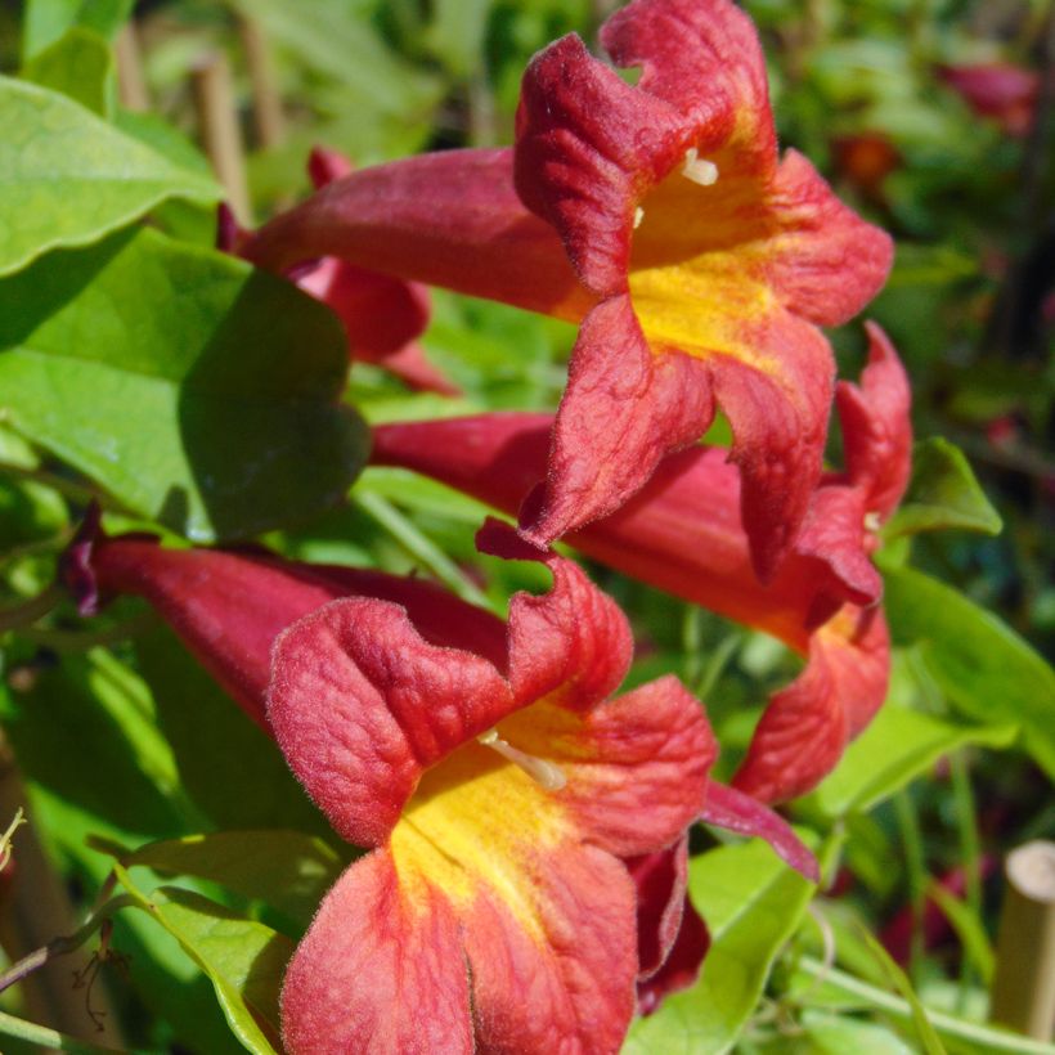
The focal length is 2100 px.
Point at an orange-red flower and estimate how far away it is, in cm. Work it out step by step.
Pixel: (721, 565)
Endpoints: (381, 426), (887, 634)
Span in pixels = sqrt((887 - 381)^2 + (634 - 426)^2) = 547 px
Actual span ≈ 5.2 cm
Distance from the camera = focal length * actual span / span in pixels = 2100 * 5.2 / 547 = 20.0 cm
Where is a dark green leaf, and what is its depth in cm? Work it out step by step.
Pixel: (254, 865)
Endpoints: (138, 849), (336, 878)
Span in pixels = sqrt((336 - 138)^2 + (878 - 849)^2) = 200 px
Actual span ≈ 1.7 cm
Distance from the camera = focal length * actual span / span in pixels = 2100 * 1.7 / 200 = 17.9 cm
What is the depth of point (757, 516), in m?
0.179
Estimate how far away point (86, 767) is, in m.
0.217
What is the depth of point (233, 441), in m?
0.192
